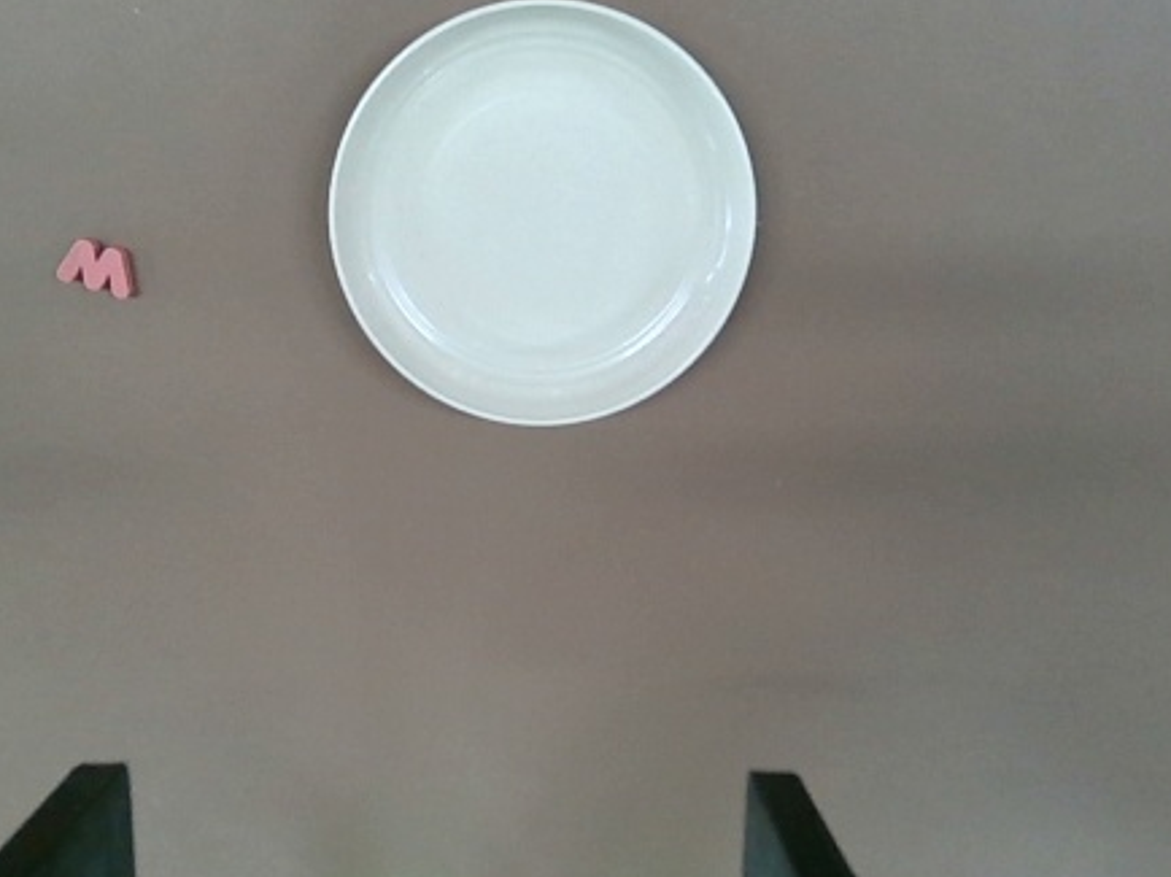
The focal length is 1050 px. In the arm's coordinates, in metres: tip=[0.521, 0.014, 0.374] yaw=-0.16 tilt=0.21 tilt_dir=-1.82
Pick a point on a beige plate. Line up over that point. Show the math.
Beige plate: pixel (543, 211)
Going straight down, the gripper lands at: (499, 293)
Error right in the picture ≈ 0.023 m
Error up in the picture ≈ 0.040 m
Picture right, in the arm's axes = (cos(yaw), sin(yaw)) = (cos(-0.16), sin(-0.16)) = (0.987, -0.159)
Picture up, in the arm's axes = (-sin(yaw), cos(yaw)) = (0.159, 0.987)
Move = error right * picture right + error up * picture up = 0.023 * (0.987, -0.159) + 0.040 * (0.159, 0.987) = (0.029, 0.036) m
Target = tip + move = (0.521, 0.014) + (0.029, 0.036) = (0.550, 0.050) m
Length of the move = sqrt(0.029^2 + 0.036^2) = 0.046 m
Lined up already (within 0.02 m)? 0.046 >= 0.02, so no
